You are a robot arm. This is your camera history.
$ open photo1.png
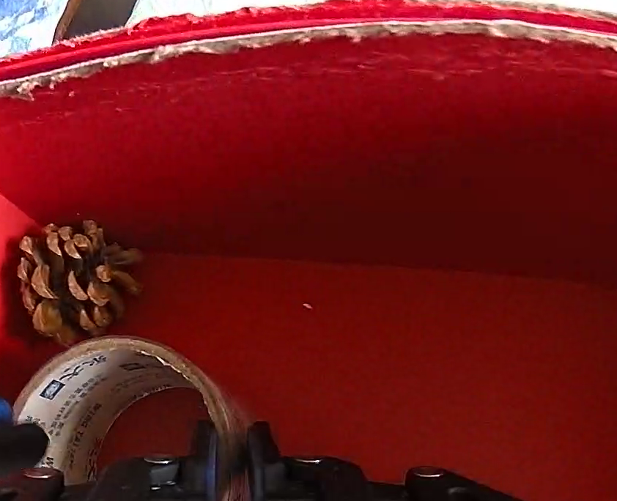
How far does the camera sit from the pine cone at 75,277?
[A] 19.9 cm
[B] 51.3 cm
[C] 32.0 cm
A
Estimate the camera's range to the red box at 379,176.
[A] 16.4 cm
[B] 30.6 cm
A
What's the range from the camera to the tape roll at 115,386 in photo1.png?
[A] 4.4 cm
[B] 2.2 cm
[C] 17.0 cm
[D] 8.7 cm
C
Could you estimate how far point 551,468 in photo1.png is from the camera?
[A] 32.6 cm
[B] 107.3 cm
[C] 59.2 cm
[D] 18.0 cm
D
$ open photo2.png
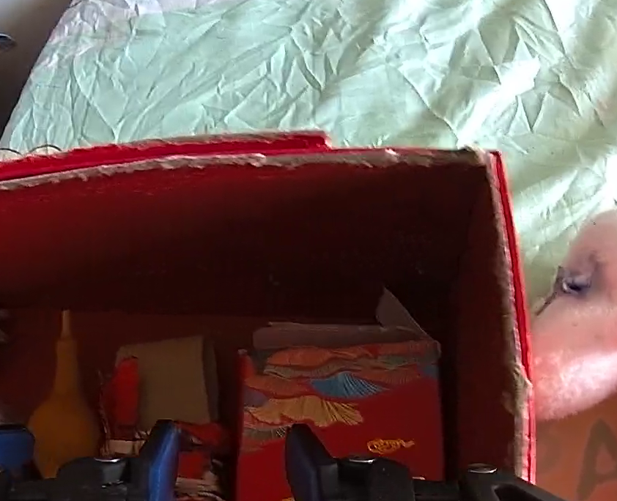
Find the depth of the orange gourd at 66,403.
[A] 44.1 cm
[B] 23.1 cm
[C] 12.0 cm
B
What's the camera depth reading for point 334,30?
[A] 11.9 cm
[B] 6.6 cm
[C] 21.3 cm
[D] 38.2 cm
D
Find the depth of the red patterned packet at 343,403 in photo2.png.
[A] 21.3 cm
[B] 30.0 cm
A
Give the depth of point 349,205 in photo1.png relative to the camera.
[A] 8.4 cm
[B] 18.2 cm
B
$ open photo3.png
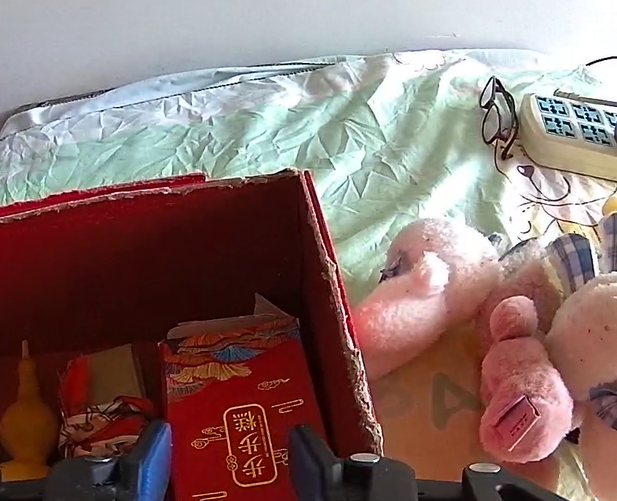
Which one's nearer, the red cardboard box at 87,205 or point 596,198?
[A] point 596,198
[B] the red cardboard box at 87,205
B
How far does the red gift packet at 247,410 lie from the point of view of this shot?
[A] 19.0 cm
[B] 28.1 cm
B
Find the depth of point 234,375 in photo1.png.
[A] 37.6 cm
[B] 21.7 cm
B
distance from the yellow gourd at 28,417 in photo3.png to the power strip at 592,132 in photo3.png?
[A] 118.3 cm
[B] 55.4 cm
B
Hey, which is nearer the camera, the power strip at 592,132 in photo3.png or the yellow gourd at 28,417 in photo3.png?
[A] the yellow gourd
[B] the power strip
A
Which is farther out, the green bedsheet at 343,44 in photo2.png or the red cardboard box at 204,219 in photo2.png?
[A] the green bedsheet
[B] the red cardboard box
A
